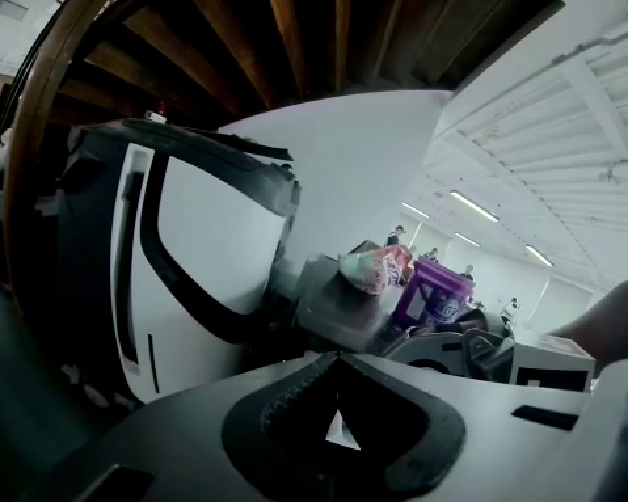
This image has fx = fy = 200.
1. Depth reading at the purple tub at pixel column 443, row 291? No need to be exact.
Estimated at 38 cm.
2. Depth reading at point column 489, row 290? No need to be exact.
Estimated at 423 cm.
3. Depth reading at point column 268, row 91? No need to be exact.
Estimated at 128 cm.
